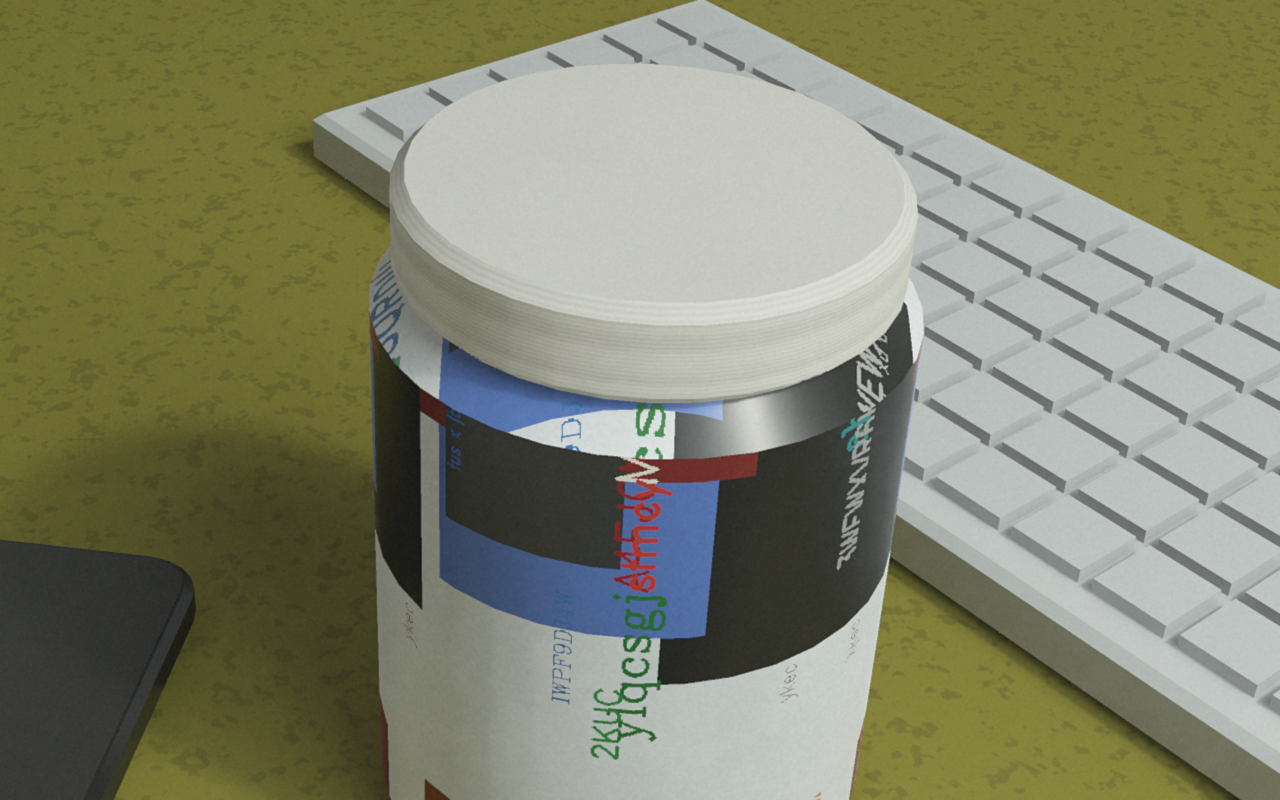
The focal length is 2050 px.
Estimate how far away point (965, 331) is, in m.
0.430
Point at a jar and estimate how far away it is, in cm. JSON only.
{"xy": [637, 438], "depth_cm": 25.8}
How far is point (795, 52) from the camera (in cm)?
54.9
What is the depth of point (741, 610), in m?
0.275
